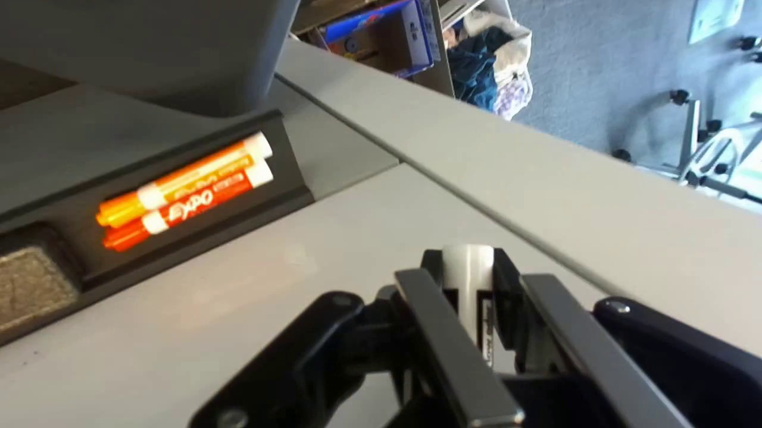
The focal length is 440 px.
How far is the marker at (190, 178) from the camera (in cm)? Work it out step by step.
Real size: about 12.1 cm
Opposite edges: (98, 220), (268, 144)
Apparent size = sqrt((268 - 98)^2 + (220 - 144)^2) = 186 px
Distance = focal length * real size / apparent size = 440 * 12.1 / 186 = 28.6 cm
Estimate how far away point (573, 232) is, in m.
0.258
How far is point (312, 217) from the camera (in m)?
0.331
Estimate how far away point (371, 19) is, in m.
1.018
